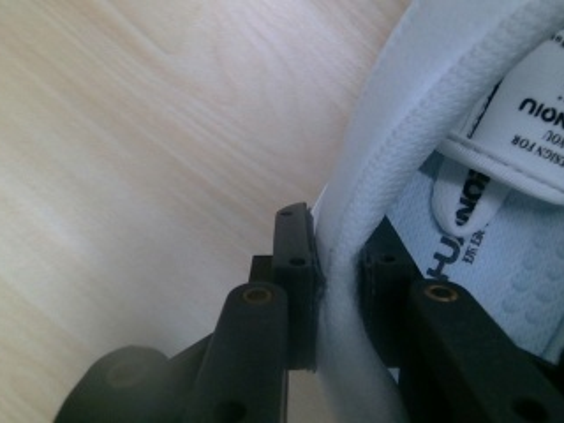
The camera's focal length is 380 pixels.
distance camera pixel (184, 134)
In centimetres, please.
Roughly 16.2 centimetres from the viewpoint.

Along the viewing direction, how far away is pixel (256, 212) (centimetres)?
16.3 centimetres, roughly.

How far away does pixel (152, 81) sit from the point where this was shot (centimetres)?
About 16.1 centimetres.

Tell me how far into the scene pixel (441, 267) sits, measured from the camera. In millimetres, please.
It's about 148 millimetres away.

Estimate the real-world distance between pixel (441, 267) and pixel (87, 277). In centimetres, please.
Roughly 15.1 centimetres in a straight line.

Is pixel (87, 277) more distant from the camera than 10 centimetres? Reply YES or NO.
YES

